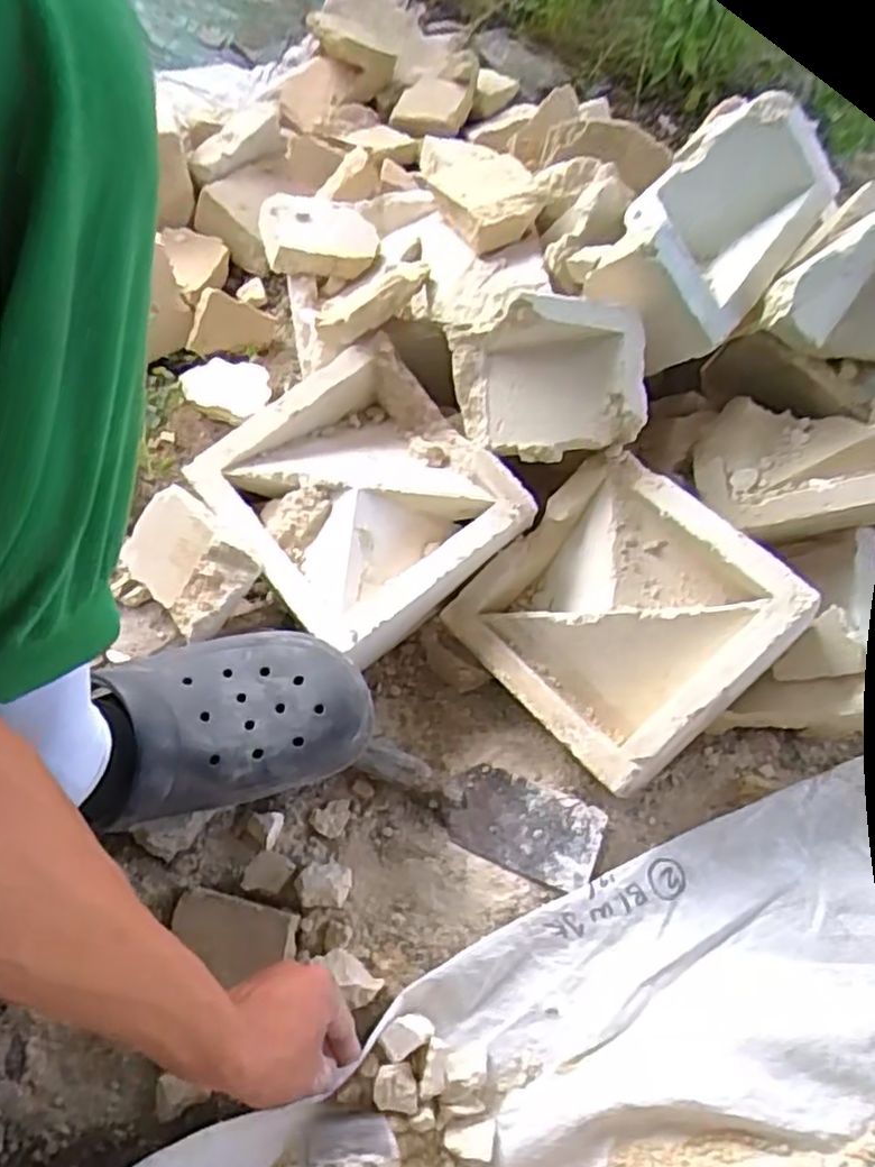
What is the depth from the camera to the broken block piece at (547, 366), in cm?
57.4
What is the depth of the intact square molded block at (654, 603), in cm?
61.6
